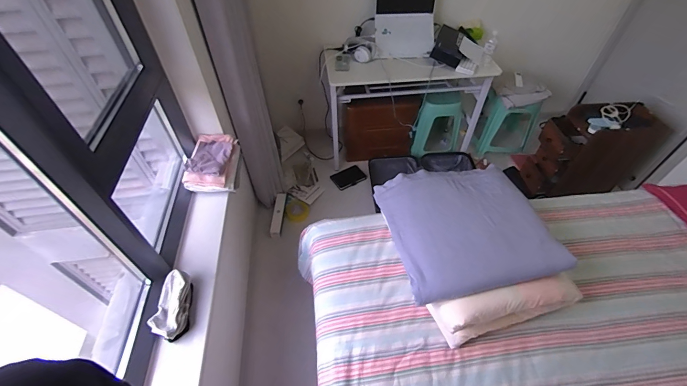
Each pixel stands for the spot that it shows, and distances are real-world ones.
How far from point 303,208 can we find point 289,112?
789mm

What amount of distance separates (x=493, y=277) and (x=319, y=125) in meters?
1.676

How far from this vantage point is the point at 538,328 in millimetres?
1125

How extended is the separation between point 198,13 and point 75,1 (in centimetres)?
38.7

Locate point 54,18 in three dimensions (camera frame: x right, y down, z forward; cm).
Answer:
(-99.4, -60.0, 112.9)

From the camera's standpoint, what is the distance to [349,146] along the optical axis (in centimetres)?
230.7

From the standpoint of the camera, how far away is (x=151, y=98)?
1120mm

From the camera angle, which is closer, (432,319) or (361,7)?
(432,319)

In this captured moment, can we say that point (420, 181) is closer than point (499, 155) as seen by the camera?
Yes

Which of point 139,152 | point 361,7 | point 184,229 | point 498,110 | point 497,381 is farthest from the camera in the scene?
point 498,110

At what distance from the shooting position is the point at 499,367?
106.2 cm

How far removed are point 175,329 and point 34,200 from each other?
1.397 metres

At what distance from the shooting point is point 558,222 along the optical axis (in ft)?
4.714

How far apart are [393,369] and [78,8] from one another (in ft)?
5.289

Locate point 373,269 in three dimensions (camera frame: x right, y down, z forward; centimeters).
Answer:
(11.6, 29.7, 127.9)

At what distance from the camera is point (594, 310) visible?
1.181 m

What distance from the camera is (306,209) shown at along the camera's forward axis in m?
2.066

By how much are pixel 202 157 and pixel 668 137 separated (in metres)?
2.553

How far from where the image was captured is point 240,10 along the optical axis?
1413 millimetres

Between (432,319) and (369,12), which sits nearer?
(432,319)

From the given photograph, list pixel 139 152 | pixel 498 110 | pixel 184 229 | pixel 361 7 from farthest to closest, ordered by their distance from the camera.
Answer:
pixel 498 110 → pixel 361 7 → pixel 139 152 → pixel 184 229

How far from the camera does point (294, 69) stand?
7.513 ft

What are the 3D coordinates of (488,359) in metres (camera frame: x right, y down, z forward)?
(0.476, 0.548, 1.079)
